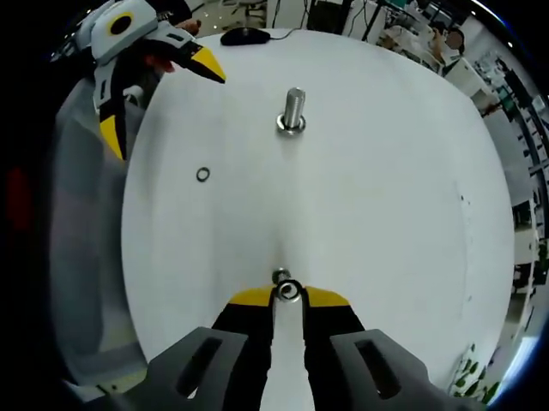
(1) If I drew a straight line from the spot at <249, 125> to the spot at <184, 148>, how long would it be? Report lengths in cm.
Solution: The distance is about 9.3 centimetres.
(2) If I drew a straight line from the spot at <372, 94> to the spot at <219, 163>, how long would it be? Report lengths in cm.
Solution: The distance is about 29.1 centimetres.
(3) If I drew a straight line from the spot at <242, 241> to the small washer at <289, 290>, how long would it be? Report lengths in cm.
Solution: The distance is about 8.3 centimetres.
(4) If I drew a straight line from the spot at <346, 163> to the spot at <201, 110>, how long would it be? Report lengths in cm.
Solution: The distance is about 22.1 centimetres.
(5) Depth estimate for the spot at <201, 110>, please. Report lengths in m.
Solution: 0.223 metres from the camera.
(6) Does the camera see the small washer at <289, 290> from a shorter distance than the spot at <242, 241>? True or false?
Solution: True
